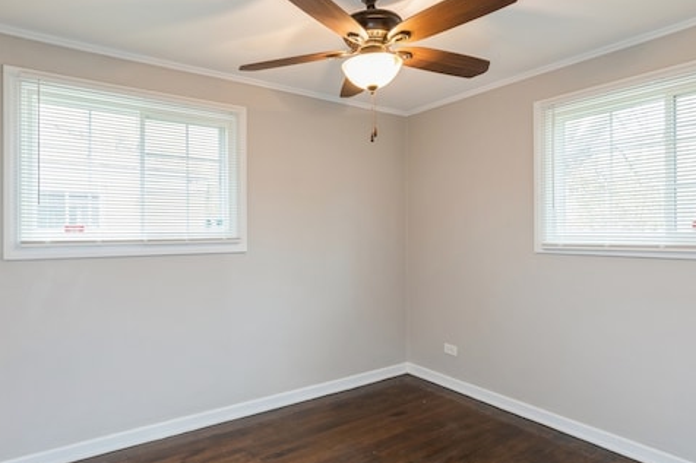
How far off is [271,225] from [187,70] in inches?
50.8

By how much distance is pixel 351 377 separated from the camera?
3.90 metres

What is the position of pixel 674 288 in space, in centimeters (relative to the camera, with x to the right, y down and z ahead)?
(189, 34, 273)

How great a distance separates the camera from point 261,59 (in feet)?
9.42

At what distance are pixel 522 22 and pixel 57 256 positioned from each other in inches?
120

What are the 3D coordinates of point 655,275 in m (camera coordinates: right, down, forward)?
(1.84, 0.27, 2.81)

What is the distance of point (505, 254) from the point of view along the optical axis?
3.57 meters

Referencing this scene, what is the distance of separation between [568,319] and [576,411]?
0.63m

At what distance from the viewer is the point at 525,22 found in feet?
8.40

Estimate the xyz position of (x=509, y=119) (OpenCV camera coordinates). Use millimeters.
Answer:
(1240, -879, 3520)

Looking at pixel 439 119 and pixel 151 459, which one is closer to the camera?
pixel 151 459

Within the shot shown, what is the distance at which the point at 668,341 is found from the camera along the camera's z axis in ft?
9.03

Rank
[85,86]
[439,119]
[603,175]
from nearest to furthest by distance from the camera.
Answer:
[85,86] → [603,175] → [439,119]

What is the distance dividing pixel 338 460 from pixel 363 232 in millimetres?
1956

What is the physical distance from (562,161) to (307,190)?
1910 millimetres

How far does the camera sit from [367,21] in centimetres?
204

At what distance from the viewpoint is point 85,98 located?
8.44ft

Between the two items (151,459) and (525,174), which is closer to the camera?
(151,459)

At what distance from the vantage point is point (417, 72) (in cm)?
326

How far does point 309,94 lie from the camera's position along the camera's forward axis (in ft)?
11.8

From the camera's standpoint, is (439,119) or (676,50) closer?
(676,50)

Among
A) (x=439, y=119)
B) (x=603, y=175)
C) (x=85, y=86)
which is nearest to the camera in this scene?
(x=85, y=86)

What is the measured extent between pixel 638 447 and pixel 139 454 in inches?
123
